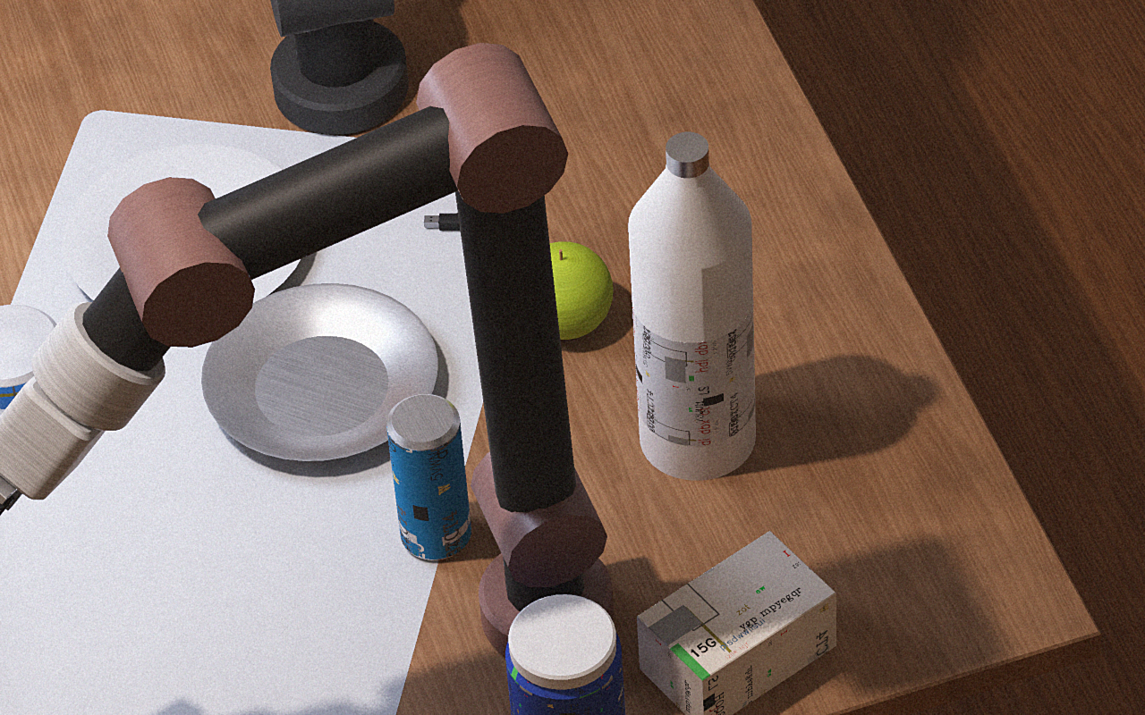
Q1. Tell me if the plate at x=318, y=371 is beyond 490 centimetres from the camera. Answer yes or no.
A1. no

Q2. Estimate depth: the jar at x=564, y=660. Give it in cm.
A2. 271

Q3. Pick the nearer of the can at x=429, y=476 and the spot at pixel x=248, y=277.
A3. spot at pixel x=248, y=277

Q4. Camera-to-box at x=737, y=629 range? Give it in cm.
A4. 280

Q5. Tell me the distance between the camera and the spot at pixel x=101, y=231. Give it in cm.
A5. 316

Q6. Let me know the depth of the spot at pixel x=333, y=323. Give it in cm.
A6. 309

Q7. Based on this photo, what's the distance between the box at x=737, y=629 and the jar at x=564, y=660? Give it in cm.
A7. 15

